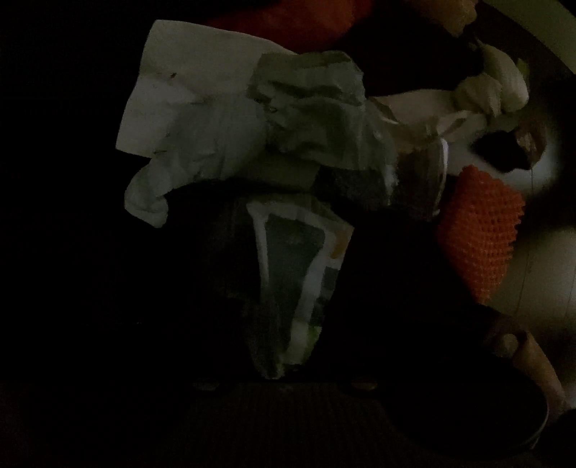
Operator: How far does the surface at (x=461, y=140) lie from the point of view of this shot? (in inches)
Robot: 6.9 inches or so.
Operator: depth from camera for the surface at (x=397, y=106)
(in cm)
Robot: Its depth is about 17.3 centimeters.
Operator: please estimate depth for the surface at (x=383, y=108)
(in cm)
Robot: Roughly 17.2 centimeters from the viewpoint.
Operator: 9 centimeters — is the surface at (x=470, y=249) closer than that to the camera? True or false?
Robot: False.
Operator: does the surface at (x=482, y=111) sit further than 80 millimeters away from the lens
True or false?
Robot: True.
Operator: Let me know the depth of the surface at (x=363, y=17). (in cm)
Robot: Somewhere near 15.7 centimeters.
